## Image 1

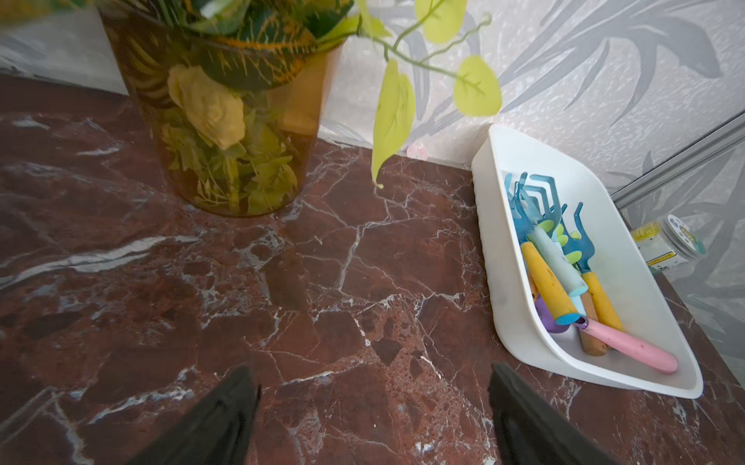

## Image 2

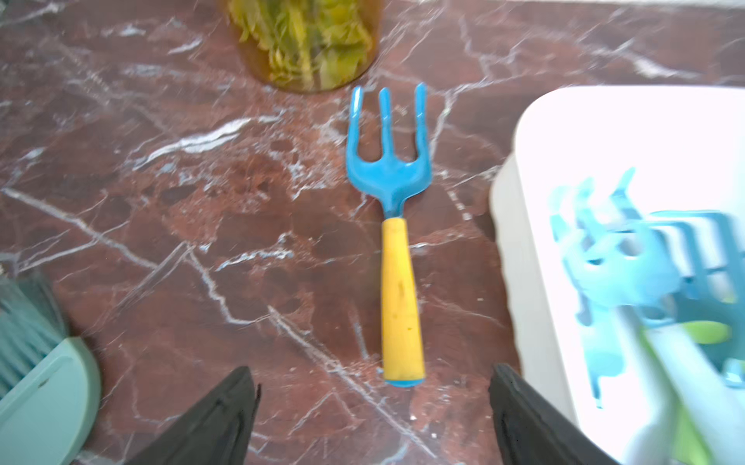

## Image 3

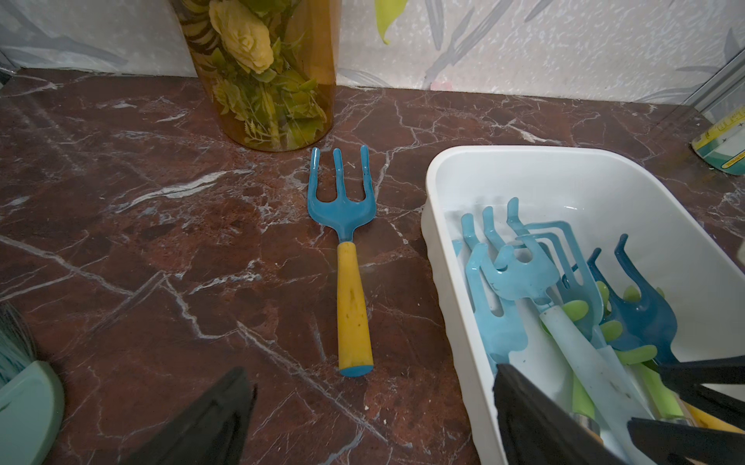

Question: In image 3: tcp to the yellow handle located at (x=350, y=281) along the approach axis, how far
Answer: 112 millimeters

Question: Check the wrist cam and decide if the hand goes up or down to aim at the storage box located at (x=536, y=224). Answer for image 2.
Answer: up

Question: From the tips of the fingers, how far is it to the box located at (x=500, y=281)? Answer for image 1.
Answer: 257 millimeters

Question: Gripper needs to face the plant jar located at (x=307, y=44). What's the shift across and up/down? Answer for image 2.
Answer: left 55 millimeters and up 121 millimeters

